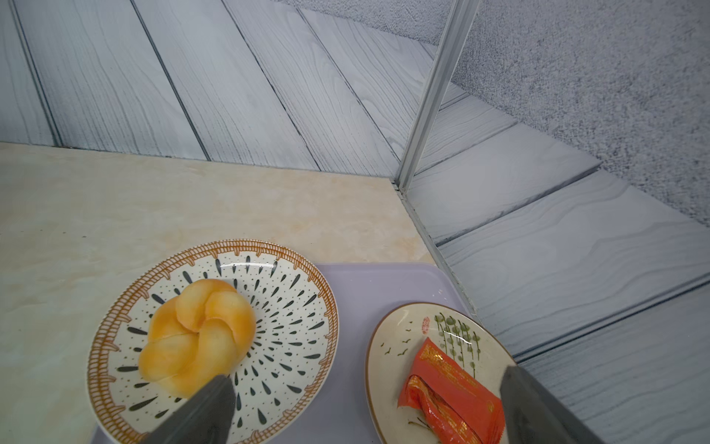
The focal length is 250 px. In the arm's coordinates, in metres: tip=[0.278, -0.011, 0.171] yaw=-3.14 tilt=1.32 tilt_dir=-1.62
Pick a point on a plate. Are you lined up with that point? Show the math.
Plate: pixel (387, 346)
Where the gripper would land, going straight down: below the picture
Error right in the picture: about 0.063 m
Error up in the picture: about 0.091 m
Picture right, in the arm's axes = (cos(yaw), sin(yaw)) = (cos(-3.14), sin(-3.14)) = (-1.000, -0.002)
Picture up, in the arm's axes = (-sin(yaw), cos(yaw)) = (0.002, -1.000)
Move = error right * picture right + error up * picture up = 0.063 * (-1.000, -0.002) + 0.091 * (0.002, -1.000) = (-0.063, -0.091) m
New position = tip + move = (0.278, -0.011) + (-0.063, -0.091) = (0.215, -0.102) m
Distance to move = sqrt((-0.063)^2 + (-0.091)^2) = 0.111 m
Lined up (within 0.02 m)? 0.111 >= 0.02, so no
